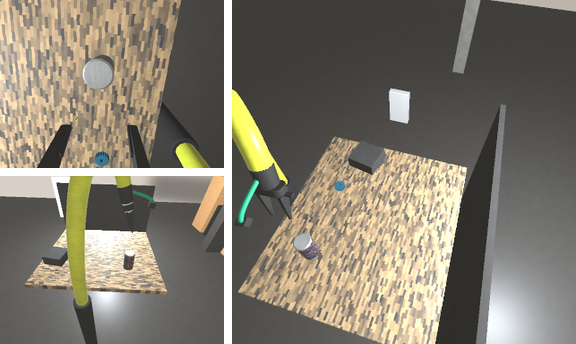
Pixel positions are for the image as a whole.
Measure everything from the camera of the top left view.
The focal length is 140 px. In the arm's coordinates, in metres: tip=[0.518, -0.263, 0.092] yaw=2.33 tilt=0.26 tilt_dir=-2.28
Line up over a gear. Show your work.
Gear: pixel (101, 159)
Where the gripper would land: (107, 81)
Gap right in the image: about -0.022 m
Gap up in the image: about -0.296 m
Image right, in the arm's axes = (cos(yaw), sin(yaw)) = (cos(2.33), sin(2.33)) = (-0.688, 0.725)
Image up, in the arm's axes = (-sin(yaw), cos(yaw)) = (-0.725, -0.688)
Move = gap right * image right + gap up * image up = -0.022 * (-0.688, 0.725) + (-0.296) * (-0.725, -0.688) = (0.230, 0.188) m
Target = tip + move = (0.518, -0.263) + (0.230, 0.188) = (0.748, -0.075) m
Length of the move = sqrt(0.230^2 + 0.188^2) = 0.297 m
Already lined up (within 0.02 m)? 0.297 >= 0.02, so no
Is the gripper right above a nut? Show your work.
Nut: pixel (76, 119)
Where the gripper would land: (107, 81)
Gap right in the image: about -0.105 m
Gap up in the image: about -0.158 m
Image right, in the arm's axes = (cos(yaw), sin(yaw)) = (cos(2.33), sin(2.33)) = (-0.688, 0.725)
Image up, in the arm's axes = (-sin(yaw), cos(yaw)) = (-0.725, -0.688)
Move = gap right * image right + gap up * image up = -0.105 * (-0.688, 0.725) + (-0.158) * (-0.725, -0.688) = (0.187, 0.033) m
Target = tip + move = (0.518, -0.263) + (0.187, 0.033) = (0.705, -0.230) m
Length of the move = sqrt(0.187^2 + 0.033^2) = 0.190 m
Lined up (within 0.02 m)? 0.190 >= 0.02, so no
